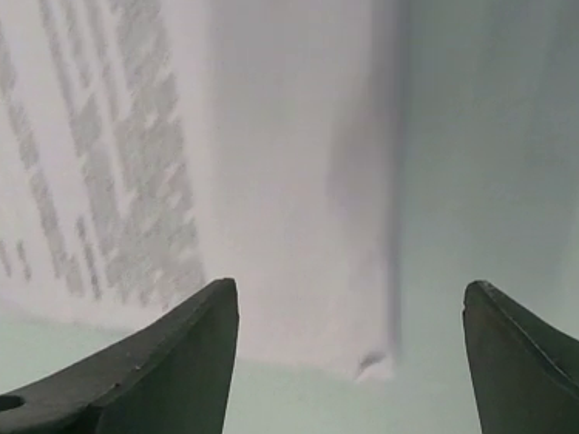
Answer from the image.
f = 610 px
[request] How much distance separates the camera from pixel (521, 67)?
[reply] 0.161 metres.
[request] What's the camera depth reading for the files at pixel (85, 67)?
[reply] 0.231 metres.
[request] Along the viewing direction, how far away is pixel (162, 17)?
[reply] 0.206 metres.
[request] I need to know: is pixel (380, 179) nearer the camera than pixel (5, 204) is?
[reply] Yep.
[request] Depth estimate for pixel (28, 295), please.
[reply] 0.305 metres.
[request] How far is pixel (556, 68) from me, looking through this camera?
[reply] 0.157 metres.
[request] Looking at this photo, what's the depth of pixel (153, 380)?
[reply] 0.094 metres.
